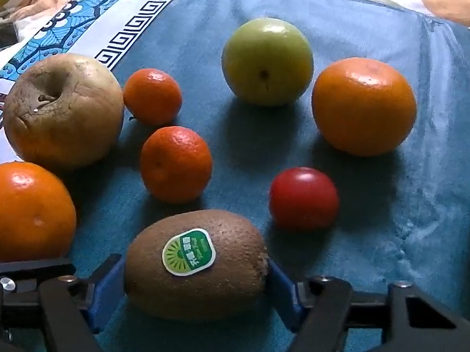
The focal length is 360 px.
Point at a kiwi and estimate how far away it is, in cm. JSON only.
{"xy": [216, 283], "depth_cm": 12.2}
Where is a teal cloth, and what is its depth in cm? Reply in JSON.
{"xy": [407, 221], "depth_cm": 16.1}
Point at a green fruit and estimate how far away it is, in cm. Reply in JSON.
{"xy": [267, 57], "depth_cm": 18.7}
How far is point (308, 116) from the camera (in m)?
0.21
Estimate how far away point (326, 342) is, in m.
0.07
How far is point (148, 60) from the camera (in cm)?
26.8
